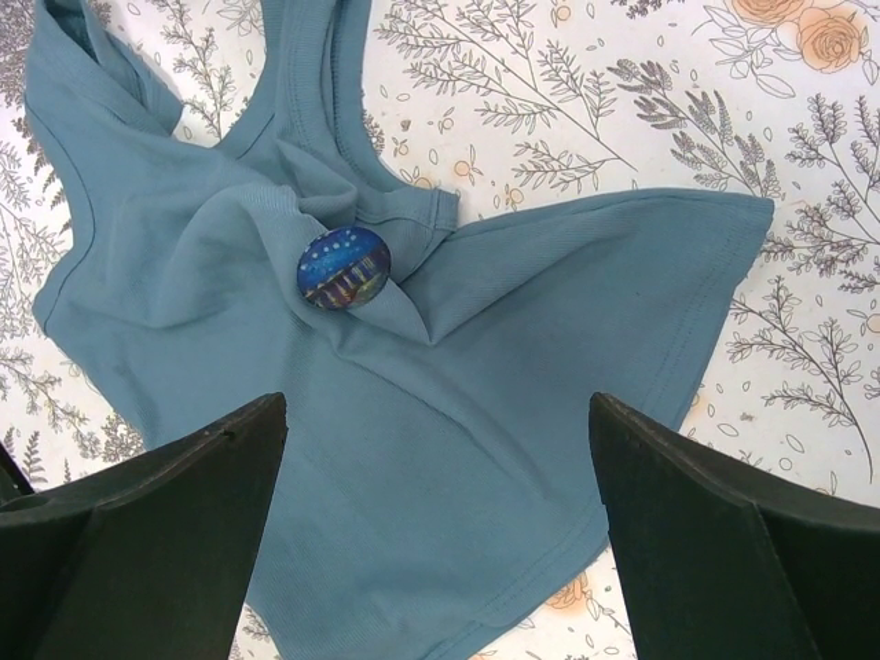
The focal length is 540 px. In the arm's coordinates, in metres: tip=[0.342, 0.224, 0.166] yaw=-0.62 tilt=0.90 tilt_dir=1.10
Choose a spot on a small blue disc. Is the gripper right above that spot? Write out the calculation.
Small blue disc: at (344, 271)
Going straight down, the gripper lands at: (489, 374)
Offset right in the picture ≈ -0.058 m
Offset up in the picture ≈ 0.049 m
Picture right, in the arm's axes = (cos(yaw), sin(yaw)) = (cos(-0.62), sin(-0.62)) = (0.814, -0.581)
Picture up, in the arm's axes = (-sin(yaw), cos(yaw)) = (0.581, 0.814)
Move = offset right × picture right + offset up × picture up = -0.058 × (0.814, -0.581) + 0.049 × (0.581, 0.814) = (-0.019, 0.074) m
Goal = tip + move = (0.342, 0.224) + (-0.019, 0.074) = (0.323, 0.298) m
Length of the move = √((-0.019)² + 0.074²) = 0.076 m
Lined up (within 0.02 m)? 0.076 ≥ 0.02, so no
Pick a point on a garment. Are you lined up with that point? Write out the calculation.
Garment: at (437, 508)
Going straight down, the gripper lands at: (489, 374)
Offset right in the picture ≈ -0.029 m
Offset up in the picture ≈ -0.075 m
Picture right, in the arm's axes = (cos(yaw), sin(yaw)) = (cos(-0.62), sin(-0.62)) = (0.814, -0.581)
Picture up, in the arm's axes = (-sin(yaw), cos(yaw)) = (0.581, 0.814)
Move = offset right × picture right + offset up × picture up = -0.029 × (0.814, -0.581) + (-0.075) × (0.581, 0.814) = (-0.067, -0.044) m
Goal = tip + move = (0.342, 0.224) + (-0.067, -0.044) = (0.275, 0.180) m
Length of the move = √((-0.067)² + (-0.044)²) = 0.080 m
Lined up (within 0.02 m)? 0.080 ≥ 0.02, so no
